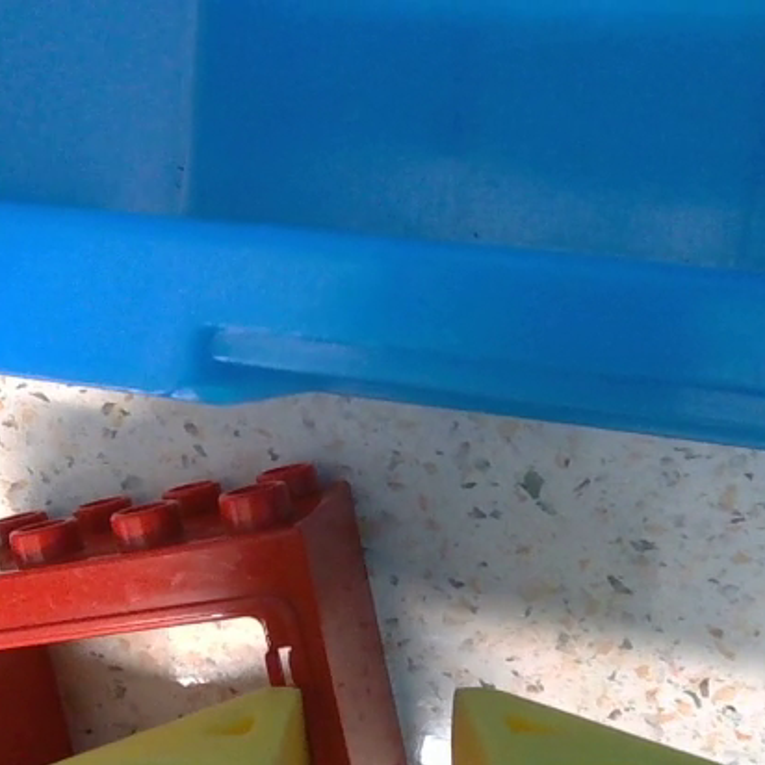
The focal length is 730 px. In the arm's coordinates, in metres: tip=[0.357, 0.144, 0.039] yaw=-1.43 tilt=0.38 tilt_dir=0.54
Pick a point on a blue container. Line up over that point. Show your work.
Blue container: at (632, 214)
Where the gripper would land: (386, 689)
Error right in the image ≈ 0.035 m
Error up in the image ≈ 0.067 m
Image right, in the arm's axes = (cos(yaw), sin(yaw)) = (cos(-1.43), sin(-1.43)) = (0.140, -0.990)
Image up, in the arm's axes = (-sin(yaw), cos(yaw)) = (0.990, 0.140)
Move = error right × image right + error up × image up = 0.035 × (0.140, -0.990) + 0.067 × (0.990, 0.140) = (0.071, -0.025) m
Goal = tip + move = (0.357, 0.144) + (0.071, -0.025) = (0.428, 0.119) m
Length of the move = √(0.071² + (-0.025)²) = 0.075 m
Lined up already (within 0.02 m)? 0.075 ≥ 0.02, so no
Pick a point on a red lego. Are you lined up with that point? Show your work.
Red lego: at (270, 552)
Where the gripper would land: (386, 689)
Error right in the image ≈ -0.013 m
Error up in the image ≈ 0.023 m
Image right, in the arm's axes = (cos(yaw), sin(yaw)) = (cos(-1.43), sin(-1.43)) = (0.140, -0.990)
Image up, in the arm's axes = (-sin(yaw), cos(yaw)) = (0.990, 0.140)
Move = error right × image right + error up × image up = -0.013 × (0.140, -0.990) + 0.023 × (0.990, 0.140) = (0.021, 0.016) m
Goal = tip + move = (0.357, 0.144) + (0.021, 0.016) = (0.378, 0.160) m
Length of the move = √(0.021² + 0.016²) = 0.026 m
Lined up (within 0.02 m)? 0.026 ≥ 0.02, so no
